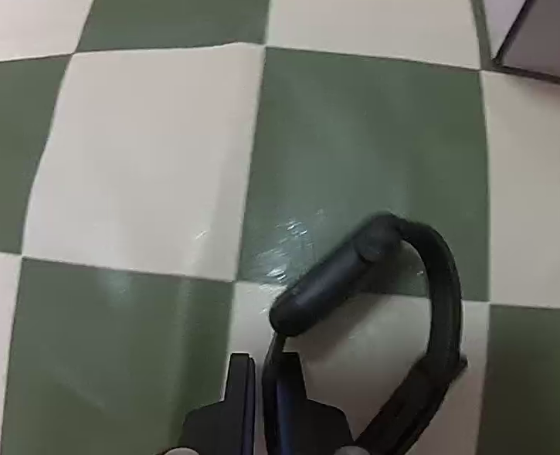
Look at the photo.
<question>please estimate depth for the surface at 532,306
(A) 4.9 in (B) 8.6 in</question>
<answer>A</answer>
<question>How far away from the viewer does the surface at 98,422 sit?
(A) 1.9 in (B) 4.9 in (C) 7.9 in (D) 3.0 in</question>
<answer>B</answer>
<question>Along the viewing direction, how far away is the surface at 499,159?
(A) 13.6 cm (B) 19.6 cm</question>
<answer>A</answer>
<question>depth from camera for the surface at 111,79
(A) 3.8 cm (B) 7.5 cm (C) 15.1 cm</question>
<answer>C</answer>
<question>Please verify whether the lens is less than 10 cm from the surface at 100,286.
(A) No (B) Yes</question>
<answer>A</answer>
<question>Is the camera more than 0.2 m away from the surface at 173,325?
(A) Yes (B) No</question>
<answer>B</answer>
